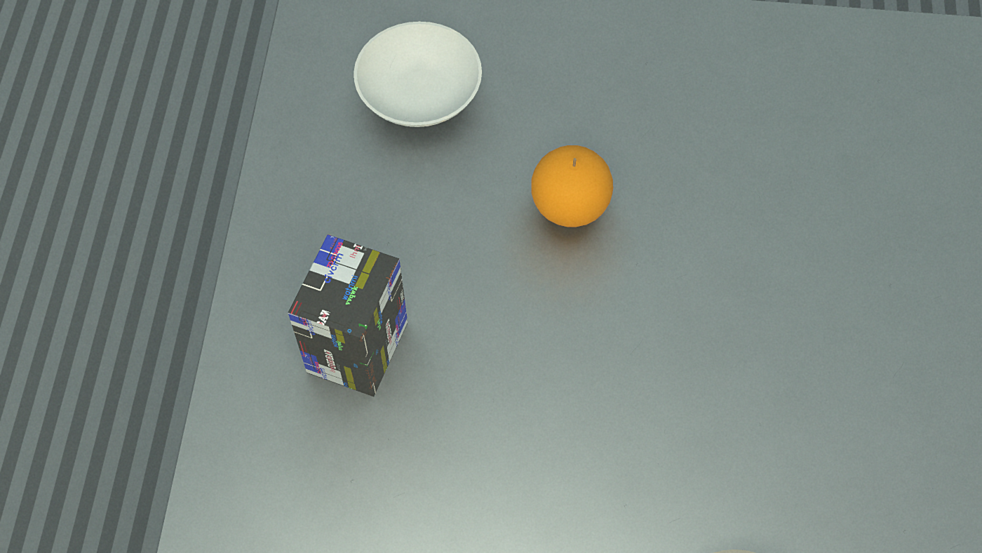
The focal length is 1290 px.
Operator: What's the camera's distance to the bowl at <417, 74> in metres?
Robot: Around 1.26 m.
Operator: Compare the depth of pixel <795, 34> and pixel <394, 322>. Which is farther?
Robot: Pixel <795, 34>.
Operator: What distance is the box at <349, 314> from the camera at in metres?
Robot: Around 1.01 m.
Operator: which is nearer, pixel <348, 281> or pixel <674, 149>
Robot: Pixel <348, 281>.
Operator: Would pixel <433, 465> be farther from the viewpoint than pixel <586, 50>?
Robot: No.
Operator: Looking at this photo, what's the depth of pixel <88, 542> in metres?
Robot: Around 1.70 m.
